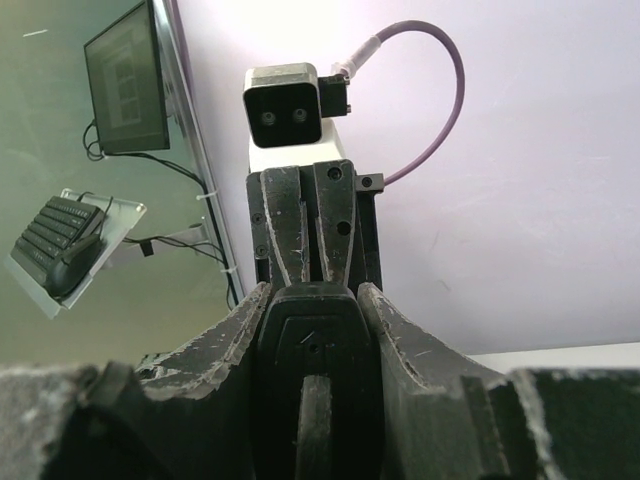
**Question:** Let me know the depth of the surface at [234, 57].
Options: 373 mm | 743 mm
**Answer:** 743 mm

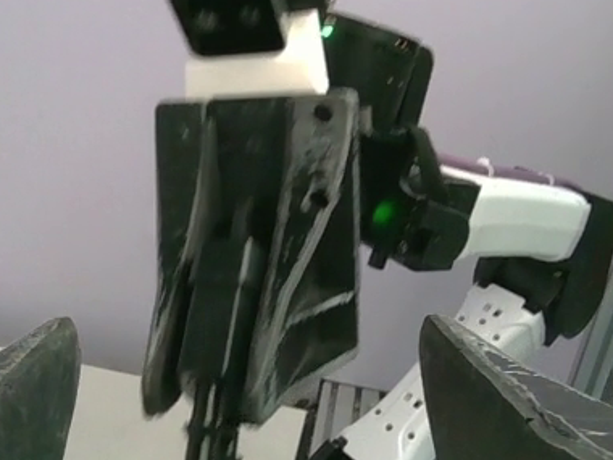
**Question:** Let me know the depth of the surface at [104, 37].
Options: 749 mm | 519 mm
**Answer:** 749 mm

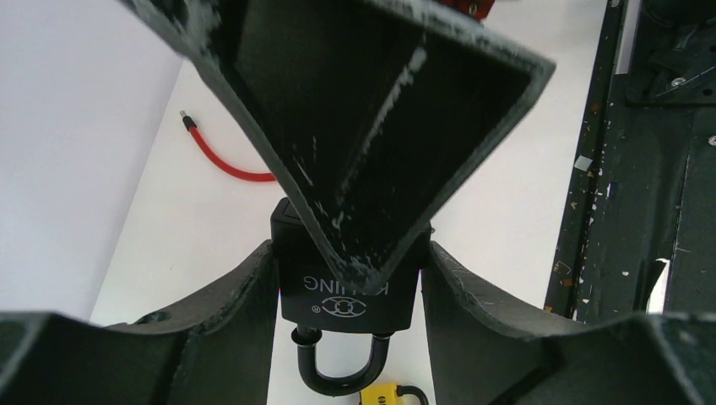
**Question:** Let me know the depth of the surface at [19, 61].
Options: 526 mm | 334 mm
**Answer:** 526 mm

